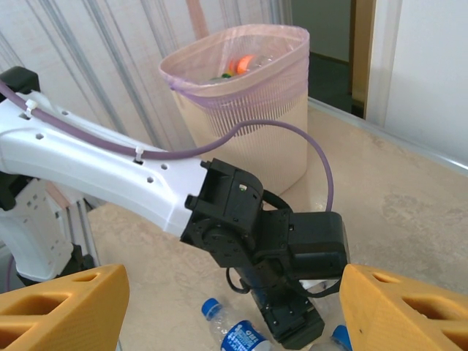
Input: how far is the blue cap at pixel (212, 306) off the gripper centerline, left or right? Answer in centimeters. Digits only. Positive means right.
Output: -3.5
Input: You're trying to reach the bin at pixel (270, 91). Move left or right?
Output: right
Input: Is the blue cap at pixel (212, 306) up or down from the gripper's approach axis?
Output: down
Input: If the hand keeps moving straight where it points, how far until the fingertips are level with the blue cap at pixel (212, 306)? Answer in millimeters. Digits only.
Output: 239
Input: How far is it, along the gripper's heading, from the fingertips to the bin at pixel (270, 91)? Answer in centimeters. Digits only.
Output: 40.7
